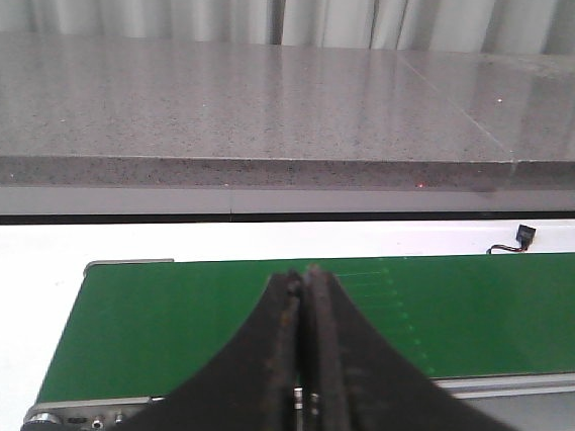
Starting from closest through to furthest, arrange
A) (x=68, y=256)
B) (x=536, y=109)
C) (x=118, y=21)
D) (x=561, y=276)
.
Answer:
1. (x=561, y=276)
2. (x=68, y=256)
3. (x=536, y=109)
4. (x=118, y=21)

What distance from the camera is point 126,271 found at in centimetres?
46.0

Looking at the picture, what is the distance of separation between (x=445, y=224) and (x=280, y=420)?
65.7 centimetres

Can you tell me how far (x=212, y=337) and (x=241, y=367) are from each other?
0.334 meters

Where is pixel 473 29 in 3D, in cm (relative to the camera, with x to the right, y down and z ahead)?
(46.5, -46.4, 121.5)

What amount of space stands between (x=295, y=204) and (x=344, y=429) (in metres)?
0.603

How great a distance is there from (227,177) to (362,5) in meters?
0.727

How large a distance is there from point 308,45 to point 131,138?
2.250ft

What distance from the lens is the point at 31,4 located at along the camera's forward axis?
1.103 metres

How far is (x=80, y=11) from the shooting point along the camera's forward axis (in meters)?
1.106

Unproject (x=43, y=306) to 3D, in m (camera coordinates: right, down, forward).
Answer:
(-0.245, 0.090, 0.515)

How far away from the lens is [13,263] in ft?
1.869

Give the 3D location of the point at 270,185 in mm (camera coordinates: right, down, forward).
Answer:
(-22, -38, 636)

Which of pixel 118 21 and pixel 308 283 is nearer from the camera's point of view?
pixel 308 283

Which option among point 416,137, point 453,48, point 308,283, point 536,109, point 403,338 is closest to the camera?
point 308,283

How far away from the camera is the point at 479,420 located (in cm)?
6.2

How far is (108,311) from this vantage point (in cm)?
41.7

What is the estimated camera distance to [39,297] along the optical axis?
0.524 meters

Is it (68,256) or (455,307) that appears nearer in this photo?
(455,307)

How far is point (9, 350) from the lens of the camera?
464 mm

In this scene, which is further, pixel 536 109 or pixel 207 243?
pixel 536 109

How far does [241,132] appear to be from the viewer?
68.4 cm

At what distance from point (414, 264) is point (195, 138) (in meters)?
0.336
